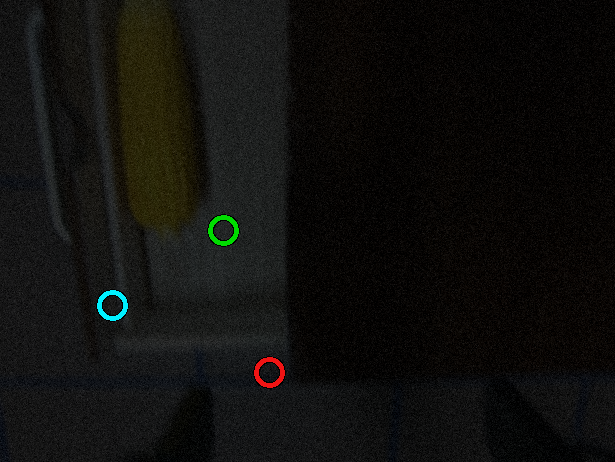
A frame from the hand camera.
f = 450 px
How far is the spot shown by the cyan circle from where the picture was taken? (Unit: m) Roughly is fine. 0.32m.
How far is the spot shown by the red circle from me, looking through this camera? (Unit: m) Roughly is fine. 0.55m.
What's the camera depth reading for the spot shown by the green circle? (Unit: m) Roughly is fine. 0.37m.
